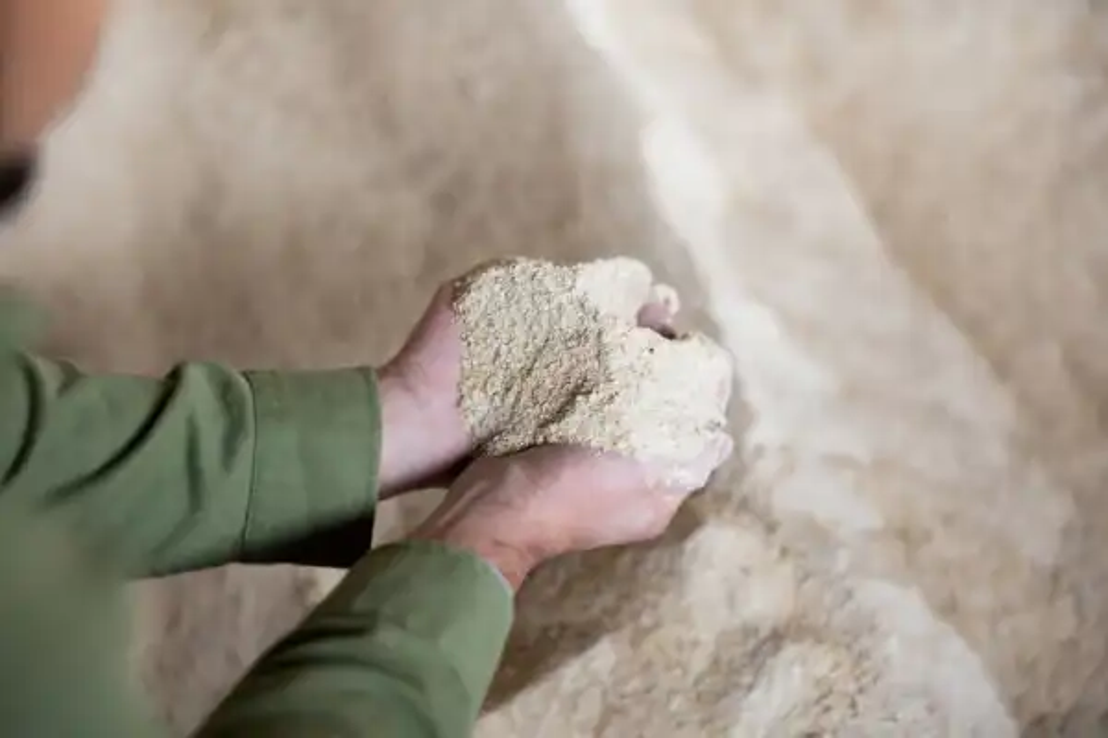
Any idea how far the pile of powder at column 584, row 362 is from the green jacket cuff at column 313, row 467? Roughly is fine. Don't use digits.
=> one hundred fifty-eight millimetres
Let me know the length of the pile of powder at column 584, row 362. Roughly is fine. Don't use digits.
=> one hundred fifty-five millimetres
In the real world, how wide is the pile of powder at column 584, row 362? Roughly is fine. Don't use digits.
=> one hundred four millimetres
